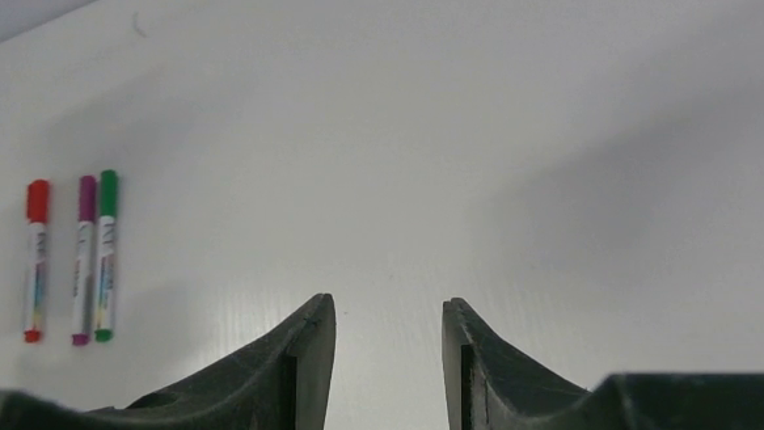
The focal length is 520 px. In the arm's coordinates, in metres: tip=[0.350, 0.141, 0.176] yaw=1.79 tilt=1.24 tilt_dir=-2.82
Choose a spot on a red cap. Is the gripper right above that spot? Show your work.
Red cap: pixel (38, 189)
Where the gripper would land: (488, 365)
Gap right in the image ≈ -0.374 m
Gap up in the image ≈ 0.156 m
Image right, in the arm's axes = (cos(yaw), sin(yaw)) = (cos(1.79), sin(1.79)) = (-0.217, 0.976)
Image up, in the arm's axes = (-sin(yaw), cos(yaw)) = (-0.976, -0.217)
Move = gap right × image right + gap up × image up = -0.374 × (-0.217, 0.976) + 0.156 × (-0.976, -0.217) = (-0.071, -0.399) m
Goal = tip + move = (0.350, 0.141) + (-0.071, -0.399) = (0.279, -0.258) m
Distance to move = √((-0.071)² + (-0.399)²) = 0.405 m
Lined up (within 0.02 m)? 0.405 ≥ 0.02, so no
